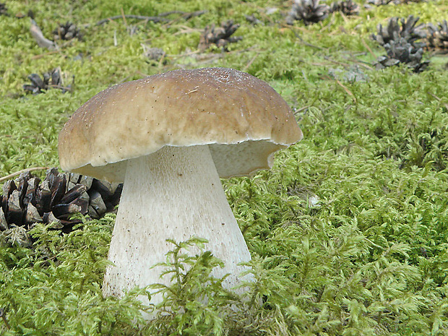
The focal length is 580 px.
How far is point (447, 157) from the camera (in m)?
0.334
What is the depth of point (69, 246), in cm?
27.0
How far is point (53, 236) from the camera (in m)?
0.268
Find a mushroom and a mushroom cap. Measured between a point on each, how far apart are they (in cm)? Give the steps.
Mushroom: pixel (175, 163), depth ≈ 23.4 cm
Mushroom cap: pixel (180, 122), depth ≈ 20.1 cm
Gap across the image ≈ 1.5 cm
Depth gap = 23.4 - 20.1 = 3.3 cm
Distance = √(gap across the image² + depth gap²) = √(1.5² + 3.3²) = 3.6 cm
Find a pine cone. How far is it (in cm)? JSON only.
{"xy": [401, 31], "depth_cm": 48.9}
